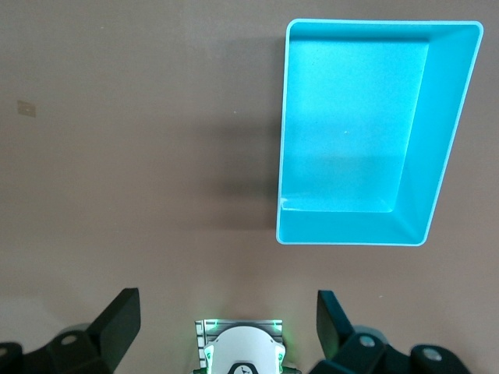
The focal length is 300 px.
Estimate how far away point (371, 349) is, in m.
0.099
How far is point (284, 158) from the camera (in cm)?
53.2
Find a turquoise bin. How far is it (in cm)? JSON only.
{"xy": [373, 99], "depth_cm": 49.2}
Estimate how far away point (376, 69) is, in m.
0.474
